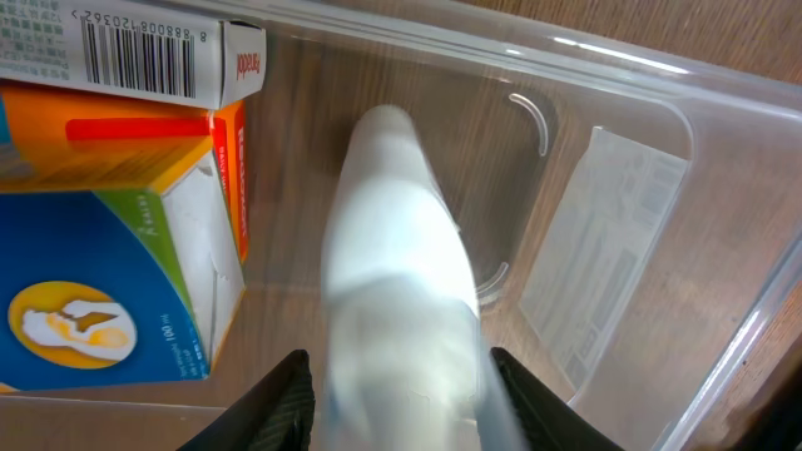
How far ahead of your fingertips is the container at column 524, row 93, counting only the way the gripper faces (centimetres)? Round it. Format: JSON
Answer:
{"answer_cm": 10}
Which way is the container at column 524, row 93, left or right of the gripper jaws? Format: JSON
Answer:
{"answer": "right"}
